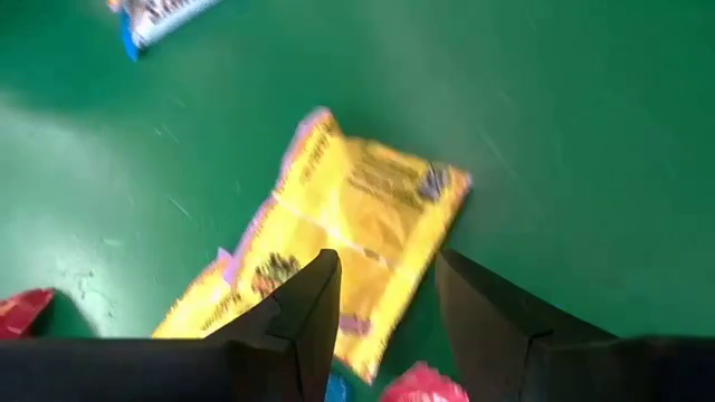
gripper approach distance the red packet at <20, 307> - 60 millimetres
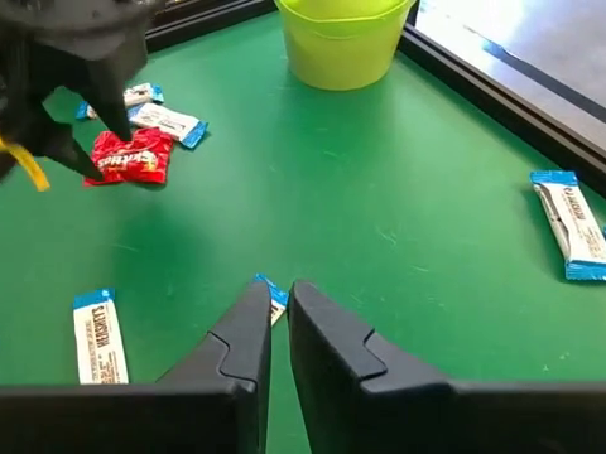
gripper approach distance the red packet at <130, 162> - 274 millimetres
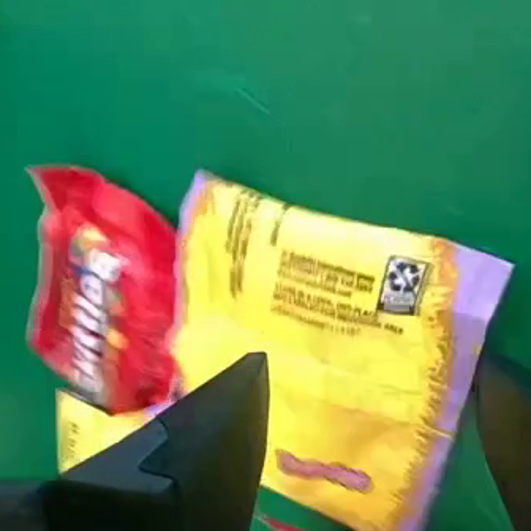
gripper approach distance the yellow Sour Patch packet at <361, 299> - 5 millimetres
